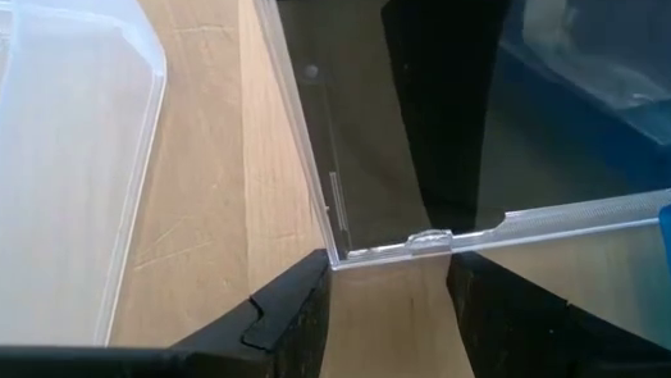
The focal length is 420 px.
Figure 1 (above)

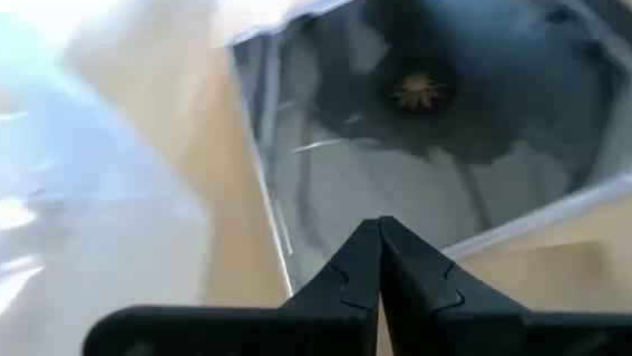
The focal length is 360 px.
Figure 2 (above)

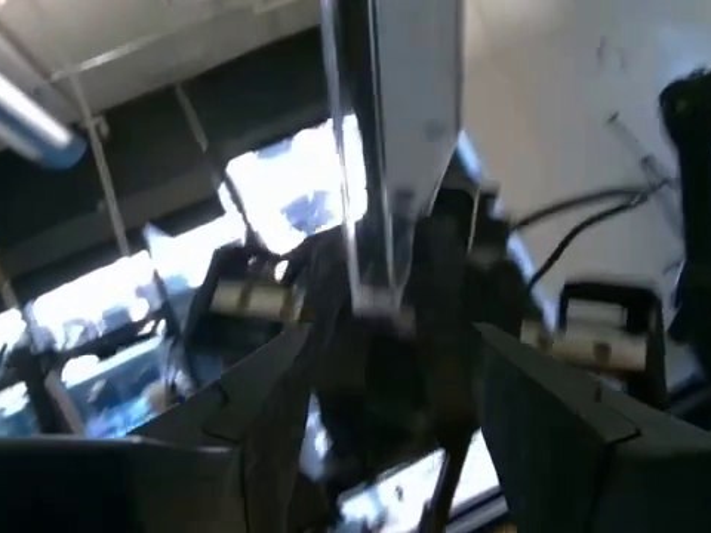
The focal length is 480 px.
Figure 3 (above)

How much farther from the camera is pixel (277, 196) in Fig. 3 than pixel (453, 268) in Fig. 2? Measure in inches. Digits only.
144.4
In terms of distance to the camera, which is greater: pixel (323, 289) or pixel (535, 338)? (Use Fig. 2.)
pixel (323, 289)
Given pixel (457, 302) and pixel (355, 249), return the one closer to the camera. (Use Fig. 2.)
pixel (457, 302)
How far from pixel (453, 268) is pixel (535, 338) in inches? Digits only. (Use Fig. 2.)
1.5
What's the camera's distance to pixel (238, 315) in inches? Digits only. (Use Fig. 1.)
2.7
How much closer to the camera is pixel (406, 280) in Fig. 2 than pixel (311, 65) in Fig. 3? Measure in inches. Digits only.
154.9
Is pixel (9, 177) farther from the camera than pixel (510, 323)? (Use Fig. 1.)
Yes.
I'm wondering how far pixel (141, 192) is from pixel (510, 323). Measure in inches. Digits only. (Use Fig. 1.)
3.5
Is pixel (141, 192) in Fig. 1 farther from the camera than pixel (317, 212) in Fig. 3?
No.
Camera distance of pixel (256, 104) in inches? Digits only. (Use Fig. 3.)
152.2
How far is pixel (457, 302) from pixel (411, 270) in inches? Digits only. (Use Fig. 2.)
0.6
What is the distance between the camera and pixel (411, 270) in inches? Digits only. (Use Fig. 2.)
2.8
